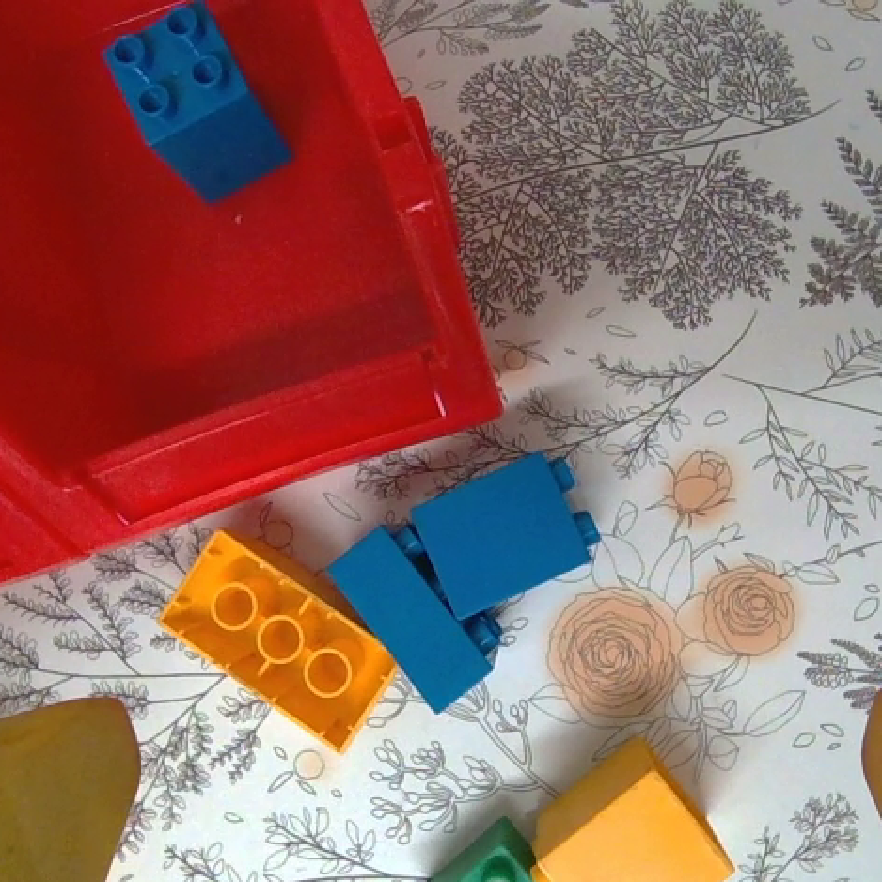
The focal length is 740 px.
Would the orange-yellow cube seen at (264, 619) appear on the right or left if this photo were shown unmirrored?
left
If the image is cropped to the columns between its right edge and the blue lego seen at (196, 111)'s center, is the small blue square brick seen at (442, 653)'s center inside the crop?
yes
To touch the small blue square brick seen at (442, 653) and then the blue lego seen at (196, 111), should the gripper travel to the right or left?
left
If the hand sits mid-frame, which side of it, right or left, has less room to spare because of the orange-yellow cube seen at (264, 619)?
left
